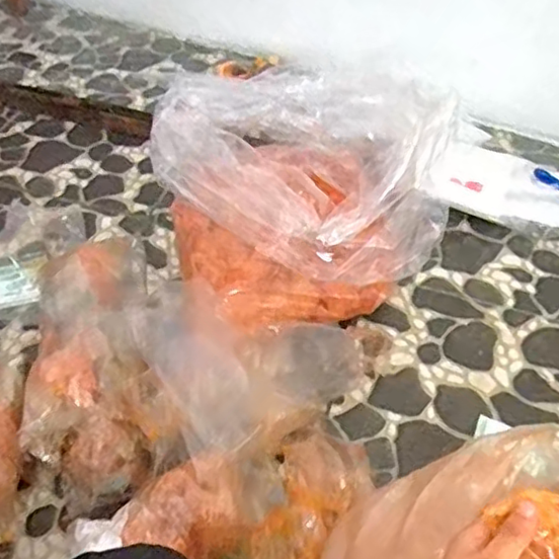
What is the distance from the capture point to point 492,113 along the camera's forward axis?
4.320ft

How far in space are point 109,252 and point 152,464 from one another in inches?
12.10

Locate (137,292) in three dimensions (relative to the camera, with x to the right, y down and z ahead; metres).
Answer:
(-0.208, 0.018, 0.925)

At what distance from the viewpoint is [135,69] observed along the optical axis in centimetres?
138.5

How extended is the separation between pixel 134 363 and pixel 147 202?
0.44m

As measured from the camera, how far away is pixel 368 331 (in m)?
0.95

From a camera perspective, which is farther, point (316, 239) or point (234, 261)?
point (234, 261)

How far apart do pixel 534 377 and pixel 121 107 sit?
0.90 m

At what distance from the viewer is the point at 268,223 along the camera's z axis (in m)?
0.83

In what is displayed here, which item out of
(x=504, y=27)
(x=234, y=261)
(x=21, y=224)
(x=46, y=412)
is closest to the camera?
(x=46, y=412)

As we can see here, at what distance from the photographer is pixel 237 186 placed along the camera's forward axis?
79.7 centimetres

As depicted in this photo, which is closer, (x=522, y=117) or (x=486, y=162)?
(x=486, y=162)

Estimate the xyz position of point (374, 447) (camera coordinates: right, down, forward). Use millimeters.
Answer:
(121, 215, 836)

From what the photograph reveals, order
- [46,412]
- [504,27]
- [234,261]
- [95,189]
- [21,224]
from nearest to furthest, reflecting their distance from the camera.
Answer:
[46,412]
[234,261]
[21,224]
[95,189]
[504,27]

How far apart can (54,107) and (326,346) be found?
2.551ft

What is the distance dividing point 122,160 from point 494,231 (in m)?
0.68

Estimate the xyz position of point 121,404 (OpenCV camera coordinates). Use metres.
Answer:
(-0.187, 0.147, 0.748)

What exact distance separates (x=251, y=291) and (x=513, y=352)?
387 mm

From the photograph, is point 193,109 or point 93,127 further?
point 93,127

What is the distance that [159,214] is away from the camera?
43.79 inches

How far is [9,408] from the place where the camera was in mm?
728

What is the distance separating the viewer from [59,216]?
1.05 m

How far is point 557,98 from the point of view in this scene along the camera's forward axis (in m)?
1.24
